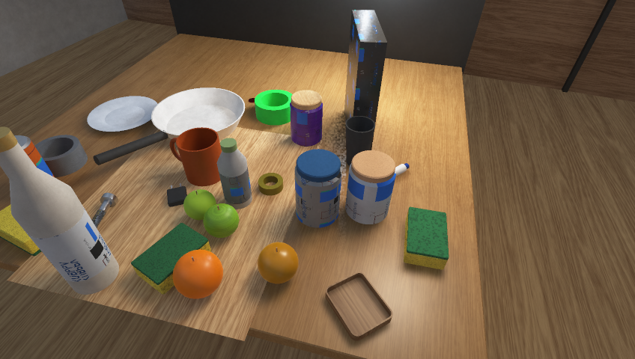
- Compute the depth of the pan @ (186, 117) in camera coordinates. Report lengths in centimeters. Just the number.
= 100.2
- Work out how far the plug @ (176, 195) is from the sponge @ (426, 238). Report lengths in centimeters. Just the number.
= 51.2
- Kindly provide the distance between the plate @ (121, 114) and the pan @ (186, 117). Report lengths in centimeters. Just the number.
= 18.6
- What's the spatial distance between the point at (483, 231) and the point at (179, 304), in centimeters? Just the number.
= 140.2
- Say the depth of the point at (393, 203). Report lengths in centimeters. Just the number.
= 77.6
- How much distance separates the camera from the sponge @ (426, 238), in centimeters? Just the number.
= 65.8
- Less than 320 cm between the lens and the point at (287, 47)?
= yes
